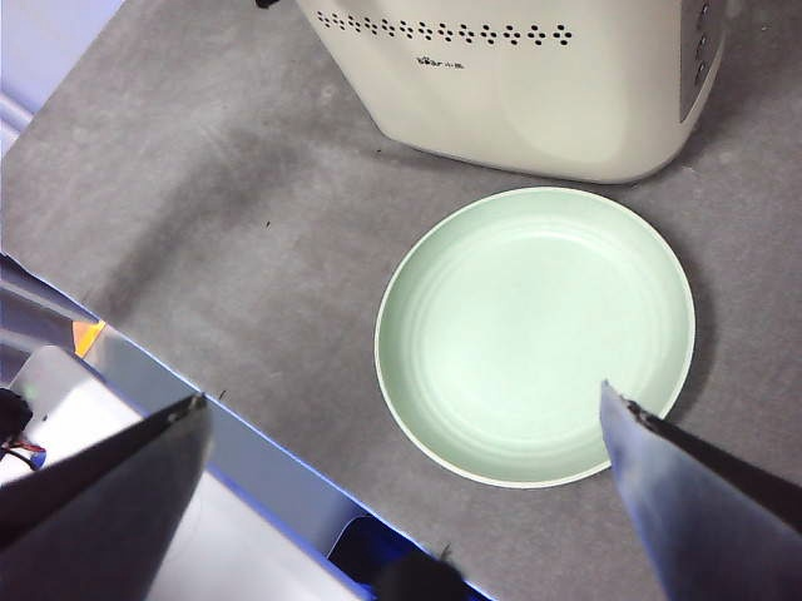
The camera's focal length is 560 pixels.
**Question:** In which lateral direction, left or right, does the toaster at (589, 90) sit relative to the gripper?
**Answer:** Right

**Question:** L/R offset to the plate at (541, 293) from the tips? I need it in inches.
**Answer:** Right by 3.5 in

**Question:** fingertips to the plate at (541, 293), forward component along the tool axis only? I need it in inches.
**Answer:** 9.6 in

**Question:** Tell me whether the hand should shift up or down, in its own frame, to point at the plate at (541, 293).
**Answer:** Down

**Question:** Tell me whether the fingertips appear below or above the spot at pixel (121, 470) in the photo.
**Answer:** Above

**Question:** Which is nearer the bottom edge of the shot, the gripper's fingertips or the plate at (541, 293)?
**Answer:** The gripper's fingertips

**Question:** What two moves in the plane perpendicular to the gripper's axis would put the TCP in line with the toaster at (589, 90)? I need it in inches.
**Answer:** Right by 3.8 in, up by 2.6 in

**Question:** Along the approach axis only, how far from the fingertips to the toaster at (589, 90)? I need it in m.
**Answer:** 0.212 m

